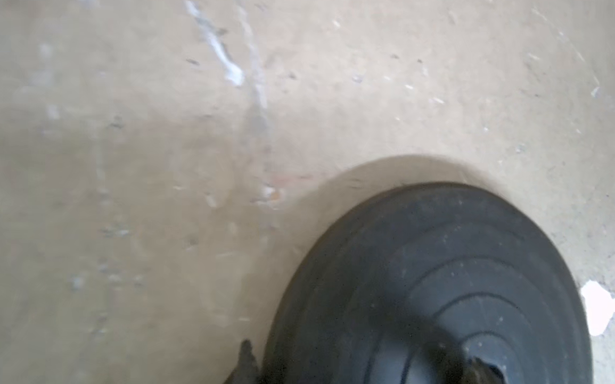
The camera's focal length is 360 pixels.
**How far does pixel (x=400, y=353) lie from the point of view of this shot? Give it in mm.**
The depth is 87 mm.

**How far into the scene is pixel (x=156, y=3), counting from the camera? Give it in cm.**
Pixel (x=156, y=3) sits about 10.6 cm away.

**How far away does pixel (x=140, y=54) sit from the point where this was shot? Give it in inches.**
Maybe 4.1 in.

